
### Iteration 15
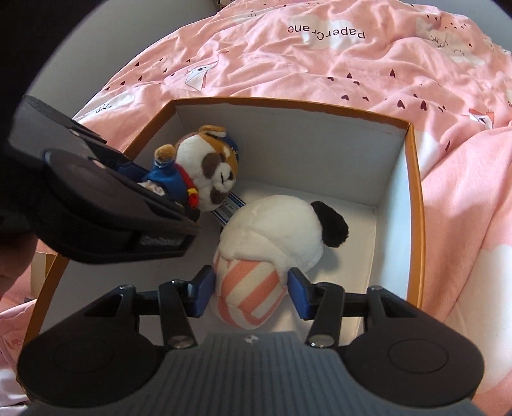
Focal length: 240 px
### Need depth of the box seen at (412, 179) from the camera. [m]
Maybe 0.12 meters.

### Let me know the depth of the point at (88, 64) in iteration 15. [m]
About 0.96 meters.


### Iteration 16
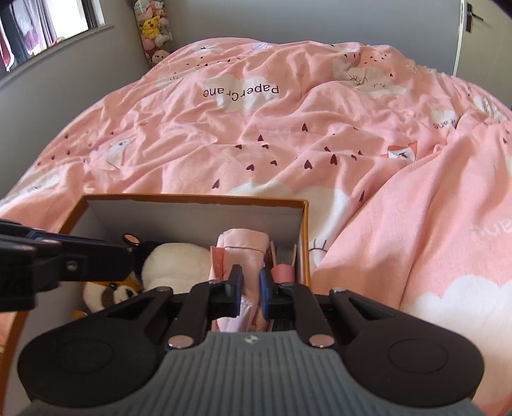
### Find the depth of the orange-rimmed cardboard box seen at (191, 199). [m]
Approximately 0.18 meters.

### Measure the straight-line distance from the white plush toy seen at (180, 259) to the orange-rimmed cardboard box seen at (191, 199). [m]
Approximately 0.05 meters.

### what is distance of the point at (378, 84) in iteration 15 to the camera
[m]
About 0.29 meters from the camera.


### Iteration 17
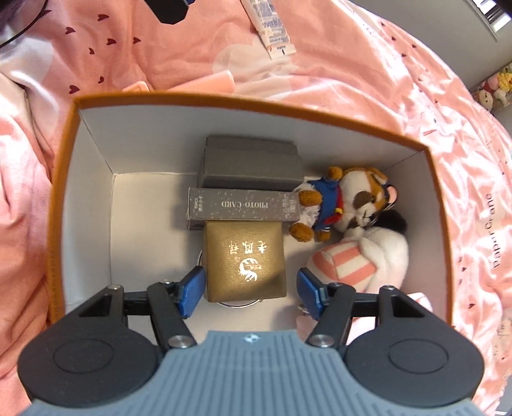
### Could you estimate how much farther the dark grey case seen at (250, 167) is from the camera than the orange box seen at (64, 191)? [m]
Around 0.06 meters, I think.

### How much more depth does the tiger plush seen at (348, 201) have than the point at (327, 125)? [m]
Around 0.06 meters deeper.


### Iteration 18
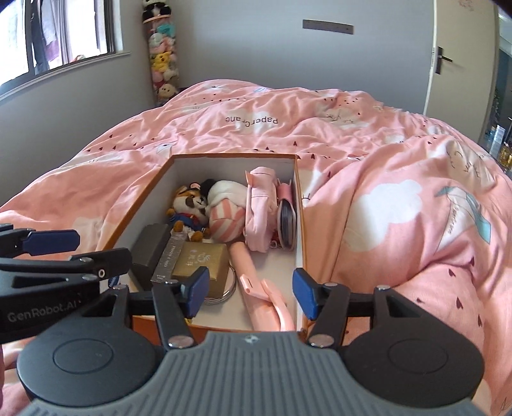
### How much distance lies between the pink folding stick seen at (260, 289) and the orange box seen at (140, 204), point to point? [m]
Around 0.19 meters, point to point.

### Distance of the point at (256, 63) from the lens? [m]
Roughly 1.82 meters from the viewpoint.

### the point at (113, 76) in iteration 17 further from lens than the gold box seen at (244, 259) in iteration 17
Yes.

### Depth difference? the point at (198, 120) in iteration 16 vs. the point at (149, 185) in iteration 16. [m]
Close to 0.12 meters.

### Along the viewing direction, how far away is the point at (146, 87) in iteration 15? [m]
The depth is 0.36 meters.

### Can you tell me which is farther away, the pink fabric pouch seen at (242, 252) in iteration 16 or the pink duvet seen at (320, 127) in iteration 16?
The pink duvet is further away.

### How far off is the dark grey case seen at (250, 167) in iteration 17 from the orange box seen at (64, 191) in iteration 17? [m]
0.12 meters

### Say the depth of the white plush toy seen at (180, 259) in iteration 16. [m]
The camera is 0.19 meters from the white plush toy seen at (180, 259) in iteration 16.

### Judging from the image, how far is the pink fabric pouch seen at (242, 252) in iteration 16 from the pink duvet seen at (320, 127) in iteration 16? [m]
roughly 0.31 meters

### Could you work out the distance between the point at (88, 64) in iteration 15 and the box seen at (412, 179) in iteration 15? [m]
They're about 1.62 meters apart.

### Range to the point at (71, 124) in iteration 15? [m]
0.11 meters.

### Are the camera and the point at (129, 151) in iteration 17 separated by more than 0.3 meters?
No.

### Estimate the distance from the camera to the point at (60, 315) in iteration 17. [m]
Maybe 0.08 meters.

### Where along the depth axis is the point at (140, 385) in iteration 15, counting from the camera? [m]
Around 0.04 meters.

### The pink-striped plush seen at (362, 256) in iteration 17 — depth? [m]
The camera is 0.18 meters from the pink-striped plush seen at (362, 256) in iteration 17.

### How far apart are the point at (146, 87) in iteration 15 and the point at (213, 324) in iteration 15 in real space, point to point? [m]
The distance is about 0.40 meters.

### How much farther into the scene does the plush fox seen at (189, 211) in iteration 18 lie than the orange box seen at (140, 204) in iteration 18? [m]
Close to 0.08 meters.

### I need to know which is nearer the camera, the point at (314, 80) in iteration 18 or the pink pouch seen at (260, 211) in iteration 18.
The pink pouch seen at (260, 211) in iteration 18, I think.

